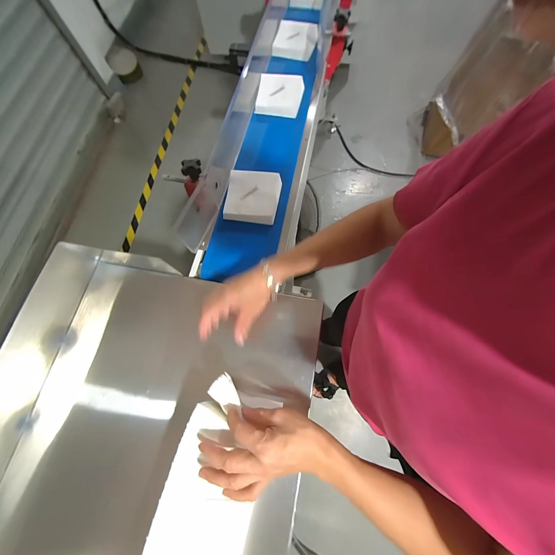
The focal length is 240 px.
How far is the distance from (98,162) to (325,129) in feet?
5.606

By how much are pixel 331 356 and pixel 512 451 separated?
1.180 metres

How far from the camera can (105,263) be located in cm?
53.4

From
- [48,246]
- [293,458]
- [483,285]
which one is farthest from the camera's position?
[48,246]

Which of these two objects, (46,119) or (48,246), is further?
(48,246)

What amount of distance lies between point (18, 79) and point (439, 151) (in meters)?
2.526

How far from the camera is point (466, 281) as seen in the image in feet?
0.584

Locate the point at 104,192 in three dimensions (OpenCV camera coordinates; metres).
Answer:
(-1.409, -0.693, 1.959)

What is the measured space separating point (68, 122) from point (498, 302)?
233.4 centimetres

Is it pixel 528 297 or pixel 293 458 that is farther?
pixel 293 458

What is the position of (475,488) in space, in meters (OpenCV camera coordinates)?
(0.139, 0.148, 0.168)

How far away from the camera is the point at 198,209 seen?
1.808ft

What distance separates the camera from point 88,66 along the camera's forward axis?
4.968 feet

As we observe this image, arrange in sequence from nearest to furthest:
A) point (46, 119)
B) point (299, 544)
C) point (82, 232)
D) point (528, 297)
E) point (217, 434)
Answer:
point (528, 297) < point (217, 434) < point (299, 544) < point (46, 119) < point (82, 232)

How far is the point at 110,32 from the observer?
1790 millimetres

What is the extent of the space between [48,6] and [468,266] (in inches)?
87.42

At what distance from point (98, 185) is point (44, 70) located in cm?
69.9

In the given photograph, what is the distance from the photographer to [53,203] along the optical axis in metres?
1.701

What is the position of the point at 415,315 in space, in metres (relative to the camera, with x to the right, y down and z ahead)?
(0.120, 0.033, 0.208)

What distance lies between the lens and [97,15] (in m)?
1.682

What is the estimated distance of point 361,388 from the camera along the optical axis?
1.049ft

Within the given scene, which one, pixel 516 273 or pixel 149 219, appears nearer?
pixel 516 273

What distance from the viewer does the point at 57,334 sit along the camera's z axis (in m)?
0.469
